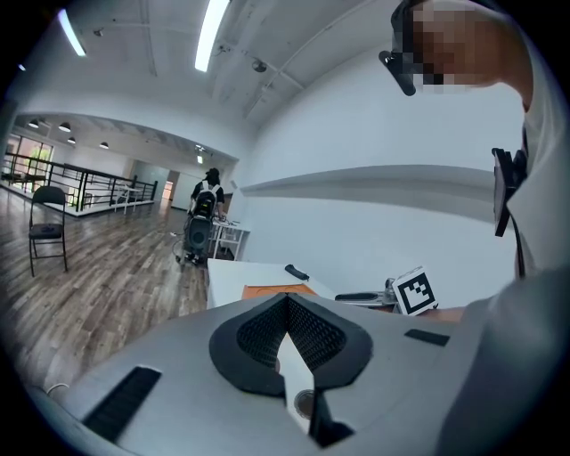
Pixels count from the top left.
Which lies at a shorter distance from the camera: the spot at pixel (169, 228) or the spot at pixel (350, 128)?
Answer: the spot at pixel (350, 128)
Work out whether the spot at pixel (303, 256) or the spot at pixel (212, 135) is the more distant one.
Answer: the spot at pixel (212, 135)
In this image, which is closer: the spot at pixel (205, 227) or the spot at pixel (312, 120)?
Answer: the spot at pixel (312, 120)
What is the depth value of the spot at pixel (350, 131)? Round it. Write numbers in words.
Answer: seventy-six centimetres
